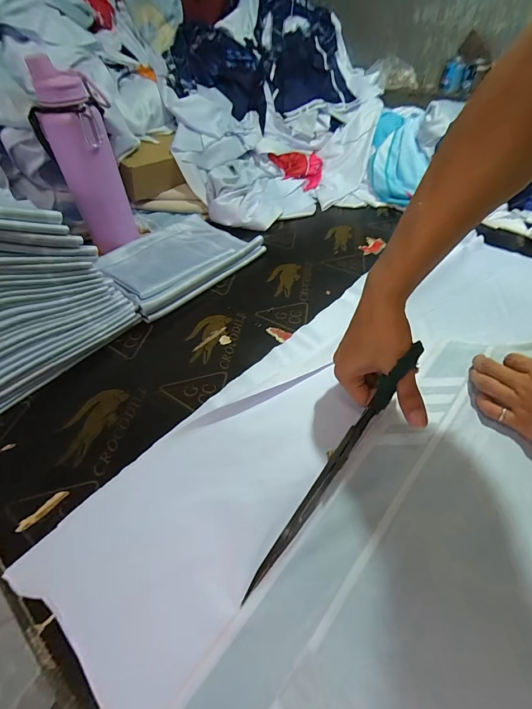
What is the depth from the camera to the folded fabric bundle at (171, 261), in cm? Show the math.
Edge pixels: (140, 313), (261, 235)
Actual size across the line of sight ≈ 28.0 cm
Size in pixels = √((261 - 140)² + (313 - 235)²) = 144 px
Focal length ≈ 330 px
Distance from the camera = focal length · actual size / size in pixels = 330 · 28.0 / 144 = 64.2 cm
